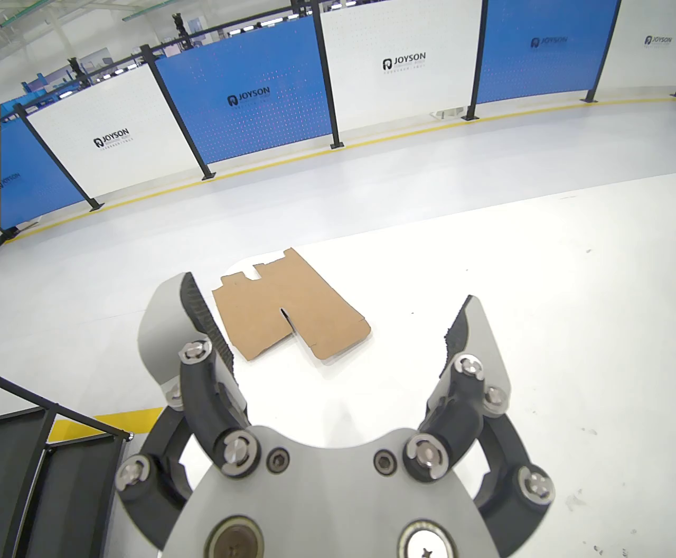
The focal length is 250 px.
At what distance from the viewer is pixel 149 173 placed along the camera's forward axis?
2542 mm

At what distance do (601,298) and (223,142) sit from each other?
9.590 ft

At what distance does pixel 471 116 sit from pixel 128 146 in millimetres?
3413

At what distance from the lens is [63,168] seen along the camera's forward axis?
235.4 centimetres

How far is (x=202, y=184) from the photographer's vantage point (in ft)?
8.450

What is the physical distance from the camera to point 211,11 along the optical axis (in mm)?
2644

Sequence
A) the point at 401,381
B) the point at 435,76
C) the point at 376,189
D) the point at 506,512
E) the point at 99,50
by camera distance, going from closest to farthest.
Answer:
the point at 506,512 → the point at 401,381 → the point at 376,189 → the point at 435,76 → the point at 99,50

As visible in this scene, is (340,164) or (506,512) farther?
(340,164)

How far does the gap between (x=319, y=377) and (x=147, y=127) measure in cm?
304.5

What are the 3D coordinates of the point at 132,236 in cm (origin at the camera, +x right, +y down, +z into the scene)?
(-166.5, -41.0, 207.9)

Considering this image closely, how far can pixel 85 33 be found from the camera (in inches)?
103.64

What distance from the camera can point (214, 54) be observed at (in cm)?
196.5

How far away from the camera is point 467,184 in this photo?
1725mm

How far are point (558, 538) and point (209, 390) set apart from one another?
0.281 m

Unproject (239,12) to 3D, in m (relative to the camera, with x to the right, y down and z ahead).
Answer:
(-1.014, -3.095, 2.643)

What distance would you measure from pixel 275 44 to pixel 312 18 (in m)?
0.351

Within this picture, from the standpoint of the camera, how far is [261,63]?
6.689ft

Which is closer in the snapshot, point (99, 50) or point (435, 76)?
point (435, 76)

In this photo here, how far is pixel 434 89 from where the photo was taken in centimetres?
229.2

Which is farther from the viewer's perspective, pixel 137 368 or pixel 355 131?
pixel 355 131

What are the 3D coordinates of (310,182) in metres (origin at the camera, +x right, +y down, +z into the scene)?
(-0.150, -0.877, 2.149)

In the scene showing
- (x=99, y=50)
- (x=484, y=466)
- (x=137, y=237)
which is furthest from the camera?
(x=99, y=50)

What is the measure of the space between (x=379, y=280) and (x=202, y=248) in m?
1.716
